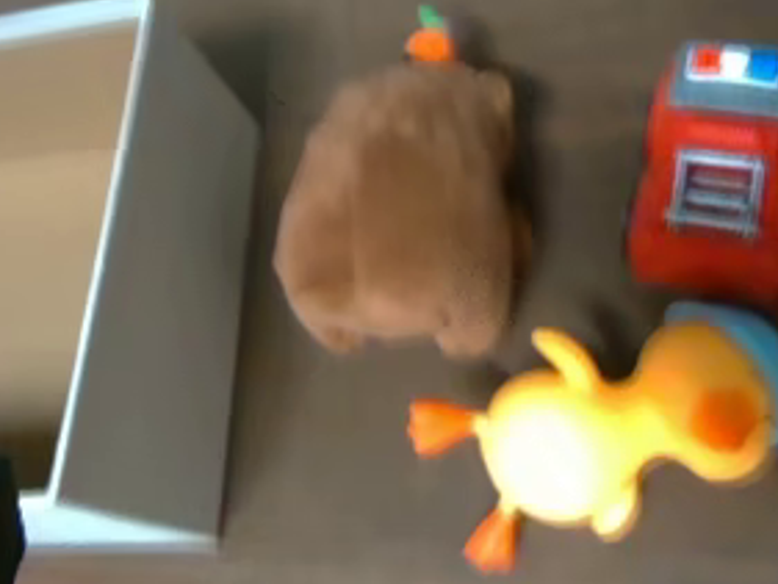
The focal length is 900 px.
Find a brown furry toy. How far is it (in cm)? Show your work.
Position in the image: (402, 231)
Edge pixels: (294, 176), (504, 190)
Span in pixels = sqrt((504 - 294)**2 + (190 - 176)**2) = 210 px
Real span ~ 7.4 cm
Distance from the camera = focal length * real span / span in pixels = 900 * 7.4 / 210 = 31.7 cm
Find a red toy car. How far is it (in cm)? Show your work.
Position in the image: (735, 125)
Edge pixels: (704, 298), (754, 48)
Span in pixels = sqrt((754 - 704)**2 + (298 - 48)**2) = 255 px
Real span ~ 8.4 cm
Distance from the camera = focal length * real span / span in pixels = 900 * 8.4 / 255 = 29.6 cm
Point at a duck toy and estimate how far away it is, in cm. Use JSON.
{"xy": [574, 430], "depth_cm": 28.2}
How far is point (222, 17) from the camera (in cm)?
45.8
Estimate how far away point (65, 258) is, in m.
0.413
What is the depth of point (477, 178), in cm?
31.2
